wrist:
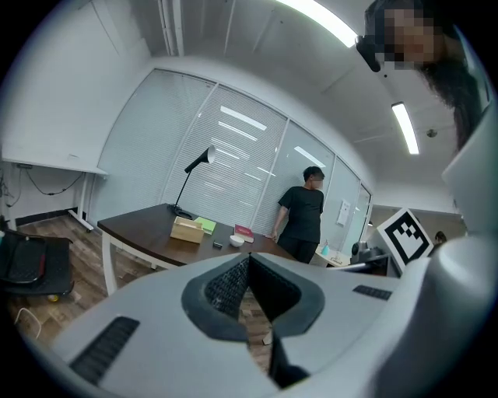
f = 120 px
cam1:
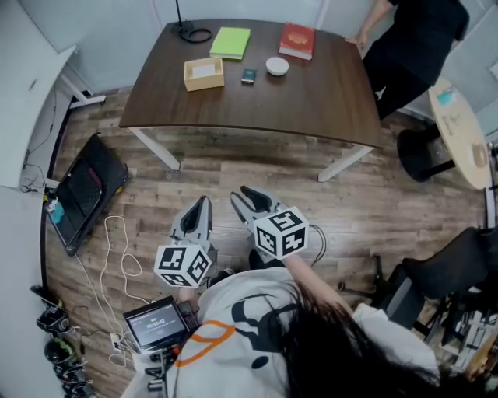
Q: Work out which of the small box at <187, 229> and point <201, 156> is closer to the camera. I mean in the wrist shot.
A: The small box at <187, 229>.
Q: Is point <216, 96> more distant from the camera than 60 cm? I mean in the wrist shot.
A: Yes.
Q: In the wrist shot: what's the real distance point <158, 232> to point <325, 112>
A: 283.2 cm.
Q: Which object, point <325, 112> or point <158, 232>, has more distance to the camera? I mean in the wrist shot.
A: Point <325, 112>.
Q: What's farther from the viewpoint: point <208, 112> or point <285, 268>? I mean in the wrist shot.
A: Point <208, 112>.
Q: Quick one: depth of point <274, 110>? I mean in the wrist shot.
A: 138.8 cm.
